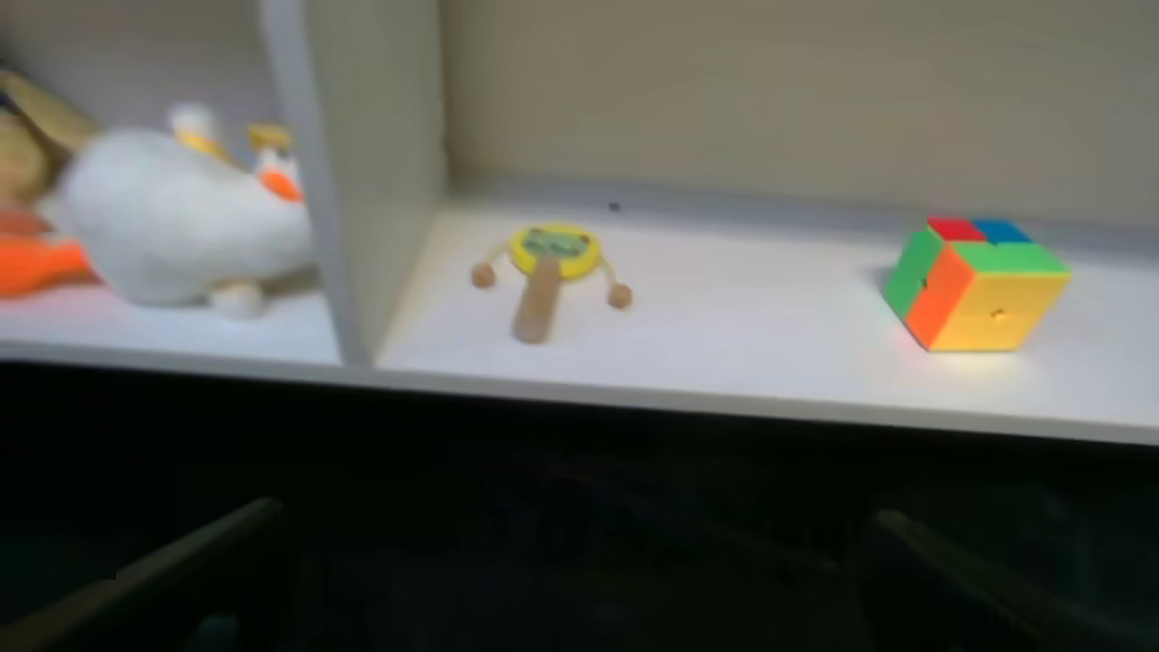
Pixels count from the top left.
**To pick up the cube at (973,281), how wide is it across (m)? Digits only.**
0.071

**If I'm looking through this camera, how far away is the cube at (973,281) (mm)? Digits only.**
268

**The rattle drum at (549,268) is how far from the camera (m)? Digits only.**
0.313

